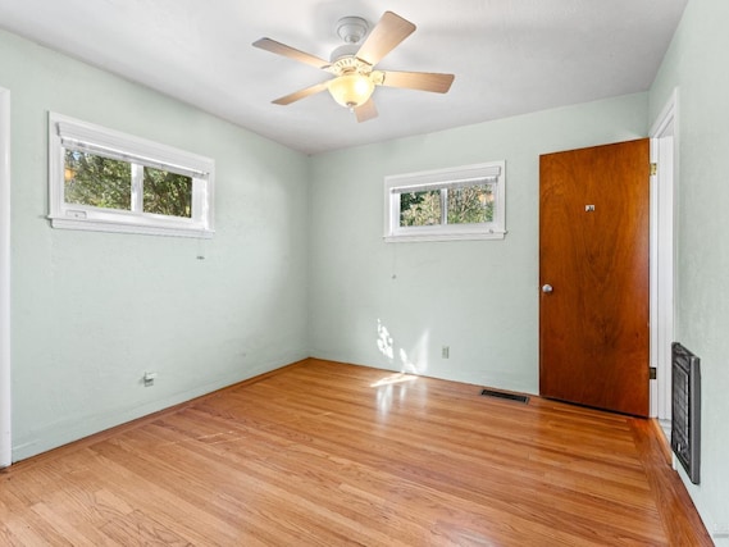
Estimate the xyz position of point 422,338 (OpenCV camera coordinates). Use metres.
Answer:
(0.58, 0.67, 3.79)

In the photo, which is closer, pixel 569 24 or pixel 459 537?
pixel 459 537

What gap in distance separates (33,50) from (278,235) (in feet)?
7.71

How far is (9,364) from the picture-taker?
1985mm

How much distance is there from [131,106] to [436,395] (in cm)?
331

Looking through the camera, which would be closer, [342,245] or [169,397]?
[169,397]

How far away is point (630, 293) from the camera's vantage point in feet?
9.20

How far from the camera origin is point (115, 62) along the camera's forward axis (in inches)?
91.7

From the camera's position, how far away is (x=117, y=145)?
2.50 metres

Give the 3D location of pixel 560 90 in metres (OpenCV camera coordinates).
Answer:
(1.48, -1.39, 2.85)

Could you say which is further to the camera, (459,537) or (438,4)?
(438,4)

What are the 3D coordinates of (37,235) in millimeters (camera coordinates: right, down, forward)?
(-1962, -231, 2114)

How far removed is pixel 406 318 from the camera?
388cm

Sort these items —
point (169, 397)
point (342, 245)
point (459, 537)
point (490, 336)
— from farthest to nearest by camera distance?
point (342, 245), point (490, 336), point (169, 397), point (459, 537)

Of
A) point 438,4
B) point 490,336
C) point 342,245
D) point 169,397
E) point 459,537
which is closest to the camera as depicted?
point 459,537

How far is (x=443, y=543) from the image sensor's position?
151cm

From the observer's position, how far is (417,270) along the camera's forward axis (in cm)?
382

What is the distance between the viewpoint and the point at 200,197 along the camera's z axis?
3.18 metres

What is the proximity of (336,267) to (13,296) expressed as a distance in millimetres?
2842

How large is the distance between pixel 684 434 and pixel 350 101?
8.00ft

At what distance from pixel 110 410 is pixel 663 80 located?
4293mm

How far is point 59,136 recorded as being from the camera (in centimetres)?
221

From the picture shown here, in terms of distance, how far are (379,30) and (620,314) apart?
2.60 metres
